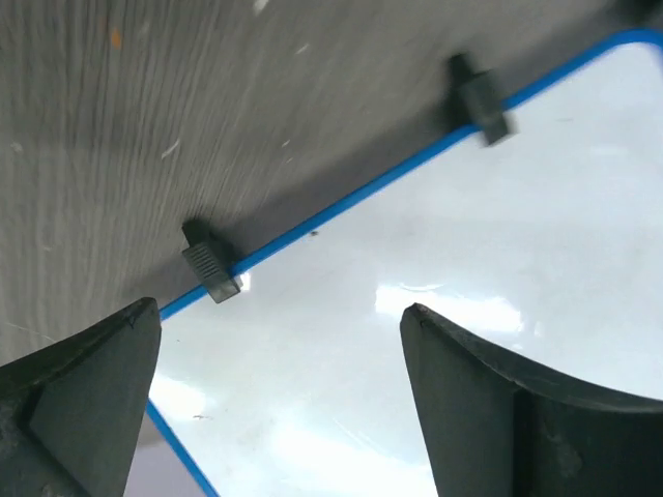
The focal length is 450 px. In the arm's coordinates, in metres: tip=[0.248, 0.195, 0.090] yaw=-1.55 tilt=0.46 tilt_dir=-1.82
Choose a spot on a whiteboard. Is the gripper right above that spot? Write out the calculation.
Whiteboard: at (551, 233)
Spot straight below the gripper: (201, 156)
Gap right in the image ≈ 0.149 m
Gap up in the image ≈ -0.046 m
Image right, in the arm's axes = (cos(yaw), sin(yaw)) = (cos(-1.55), sin(-1.55)) = (0.021, -1.000)
Image up, in the arm's axes = (-sin(yaw), cos(yaw)) = (1.000, 0.021)
Move = gap right × image right + gap up × image up = 0.149 × (0.021, -1.000) + (-0.046) × (1.000, 0.021) = (-0.043, -0.150) m
New position = tip + move = (0.248, 0.195) + (-0.043, -0.150) = (0.205, 0.045) m
Distance to move = √((-0.043)² + (-0.150)²) = 0.156 m
Lined up (within 0.02 m)? 0.156 ≥ 0.02, so no
